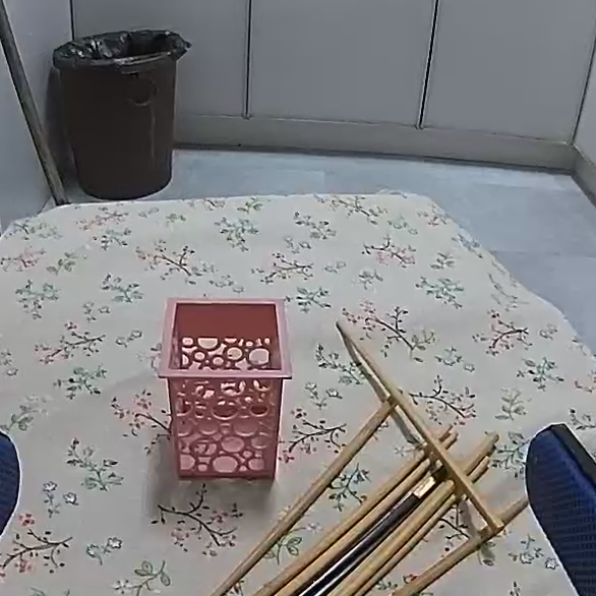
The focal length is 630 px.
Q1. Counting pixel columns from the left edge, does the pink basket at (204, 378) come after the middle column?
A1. No.

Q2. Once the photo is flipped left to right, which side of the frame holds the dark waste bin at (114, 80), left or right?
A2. Right.

